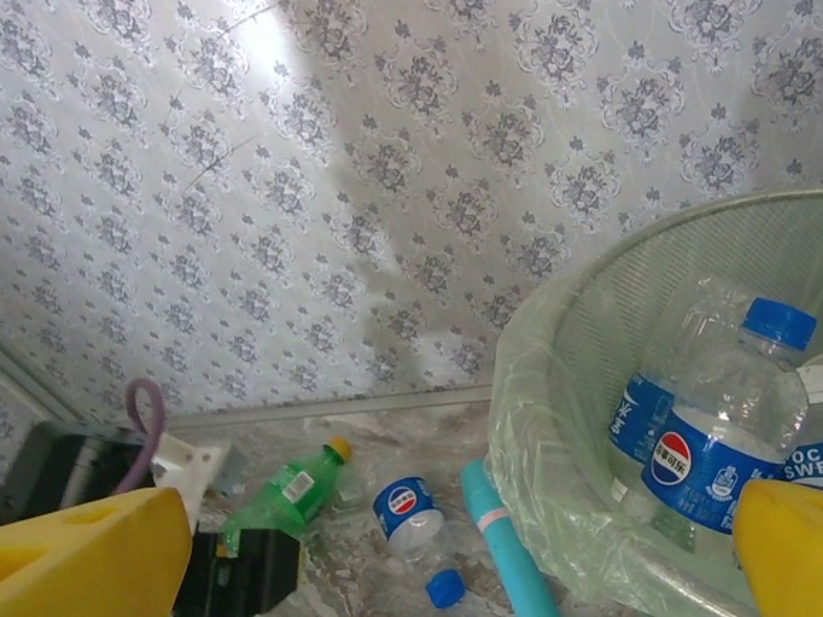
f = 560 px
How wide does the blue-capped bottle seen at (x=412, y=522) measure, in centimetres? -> 5 centimetres
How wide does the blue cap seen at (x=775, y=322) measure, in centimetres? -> 2 centimetres
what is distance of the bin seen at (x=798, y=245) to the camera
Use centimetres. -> 34 centimetres
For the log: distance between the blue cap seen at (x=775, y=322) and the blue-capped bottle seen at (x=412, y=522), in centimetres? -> 36 centimetres
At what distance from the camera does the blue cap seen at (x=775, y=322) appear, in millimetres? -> 268 millimetres
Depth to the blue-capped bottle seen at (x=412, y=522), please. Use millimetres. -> 503 millimetres
